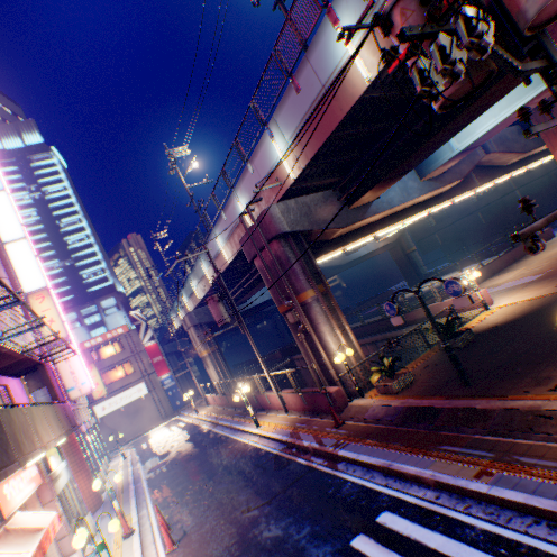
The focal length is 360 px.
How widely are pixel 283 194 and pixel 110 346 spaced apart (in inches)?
1427

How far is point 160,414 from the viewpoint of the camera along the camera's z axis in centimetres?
4228

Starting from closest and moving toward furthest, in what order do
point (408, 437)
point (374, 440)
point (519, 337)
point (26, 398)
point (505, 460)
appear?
point (505, 460) → point (408, 437) → point (374, 440) → point (519, 337) → point (26, 398)

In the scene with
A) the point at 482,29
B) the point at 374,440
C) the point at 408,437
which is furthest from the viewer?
the point at 374,440

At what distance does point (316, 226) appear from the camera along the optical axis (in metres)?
17.0

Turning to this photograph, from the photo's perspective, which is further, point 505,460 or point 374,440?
point 374,440

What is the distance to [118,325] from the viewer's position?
227 ft

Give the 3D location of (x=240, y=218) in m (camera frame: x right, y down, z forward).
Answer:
(-1.96, -2.98, 18.04)

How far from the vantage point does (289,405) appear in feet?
60.8

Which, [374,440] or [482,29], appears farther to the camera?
[374,440]

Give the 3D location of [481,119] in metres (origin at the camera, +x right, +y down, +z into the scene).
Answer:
(9.01, -7.11, 17.20)

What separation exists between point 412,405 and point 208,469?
10.0m

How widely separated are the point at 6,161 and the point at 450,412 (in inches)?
3522

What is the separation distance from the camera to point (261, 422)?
19087 mm

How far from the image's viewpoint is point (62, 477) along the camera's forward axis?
12467mm

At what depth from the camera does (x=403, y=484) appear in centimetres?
844

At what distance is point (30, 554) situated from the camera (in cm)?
599

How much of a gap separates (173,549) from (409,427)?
7.93m

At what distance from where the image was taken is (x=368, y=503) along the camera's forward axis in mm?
8326

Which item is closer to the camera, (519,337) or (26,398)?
(519,337)

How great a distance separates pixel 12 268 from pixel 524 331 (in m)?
26.9

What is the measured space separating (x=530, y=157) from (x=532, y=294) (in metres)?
15.5

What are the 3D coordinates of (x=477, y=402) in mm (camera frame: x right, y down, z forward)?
(5174, 3275, 9750)
